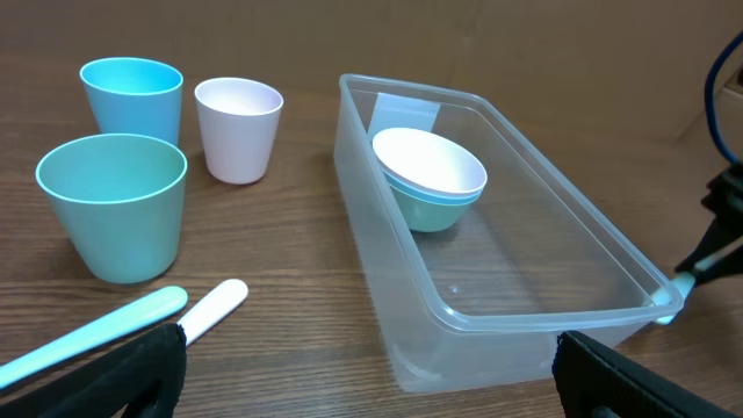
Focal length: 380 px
Need the white cup at (238, 103)'s length. That's around 10.2 cm.
What is the distance between the camera and the white cup at (238, 103)? Roughly 37.1 cm from the viewpoint.
Not the length, the width: how wide is the white cup at (238, 103)? About 6.4 cm.
